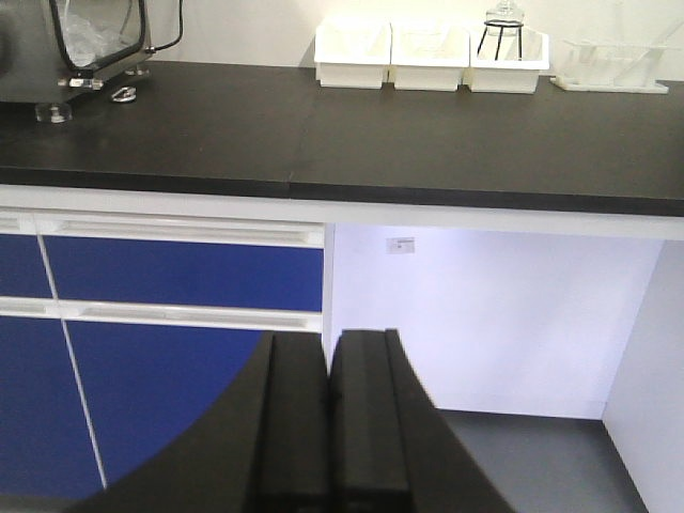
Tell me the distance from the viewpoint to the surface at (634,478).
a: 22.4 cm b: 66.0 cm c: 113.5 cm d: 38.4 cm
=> c: 113.5 cm
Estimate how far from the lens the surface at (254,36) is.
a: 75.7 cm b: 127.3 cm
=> b: 127.3 cm
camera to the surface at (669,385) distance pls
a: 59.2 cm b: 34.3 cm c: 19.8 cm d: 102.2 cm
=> d: 102.2 cm
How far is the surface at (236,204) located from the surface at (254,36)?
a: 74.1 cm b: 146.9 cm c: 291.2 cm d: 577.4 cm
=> a: 74.1 cm
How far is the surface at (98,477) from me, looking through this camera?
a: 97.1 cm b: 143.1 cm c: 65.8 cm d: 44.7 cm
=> a: 97.1 cm
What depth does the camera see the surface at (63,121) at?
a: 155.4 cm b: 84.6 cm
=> b: 84.6 cm
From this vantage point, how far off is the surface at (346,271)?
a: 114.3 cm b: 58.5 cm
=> a: 114.3 cm
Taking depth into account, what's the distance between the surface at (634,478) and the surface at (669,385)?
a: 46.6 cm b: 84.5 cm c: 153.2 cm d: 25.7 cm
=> d: 25.7 cm
